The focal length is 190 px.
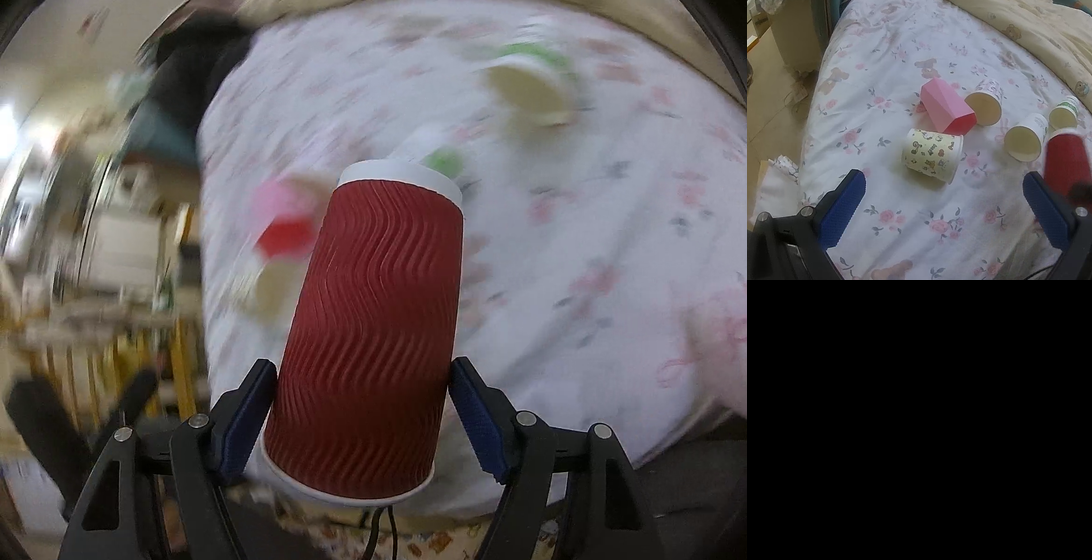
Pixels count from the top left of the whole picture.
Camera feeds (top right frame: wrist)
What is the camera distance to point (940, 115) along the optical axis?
0.896ft

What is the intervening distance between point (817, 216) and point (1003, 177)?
286 millimetres

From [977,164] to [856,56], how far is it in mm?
318

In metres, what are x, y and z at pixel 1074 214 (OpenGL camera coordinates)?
(0.068, -0.037, -0.057)

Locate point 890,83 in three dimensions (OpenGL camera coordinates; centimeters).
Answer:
(-5.7, 10.6, -34.2)

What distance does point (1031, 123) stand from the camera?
267 millimetres

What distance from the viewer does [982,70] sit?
40.8cm

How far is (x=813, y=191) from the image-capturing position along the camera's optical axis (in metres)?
0.213

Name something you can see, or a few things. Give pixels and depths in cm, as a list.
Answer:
- cartoon-print cup (932, 155): 22.8 cm
- cream duvet (1033, 16): 49.5 cm
- green-banded cup (1064, 114): 30.9 cm
- red cup (1067, 163): 16.9 cm
- floral bed sheet (888, 52): 37.5 cm
- pink faceted cup (947, 111): 26.1 cm

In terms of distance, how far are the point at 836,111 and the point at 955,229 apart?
25.3 centimetres

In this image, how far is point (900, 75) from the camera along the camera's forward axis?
0.356m

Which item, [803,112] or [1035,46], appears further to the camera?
[803,112]

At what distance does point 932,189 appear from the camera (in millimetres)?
260

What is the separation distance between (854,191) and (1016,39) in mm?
614

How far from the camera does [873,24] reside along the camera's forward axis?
0.417m

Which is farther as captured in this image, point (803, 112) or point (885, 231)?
point (803, 112)

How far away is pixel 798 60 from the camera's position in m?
0.736

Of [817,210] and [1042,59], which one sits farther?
[1042,59]
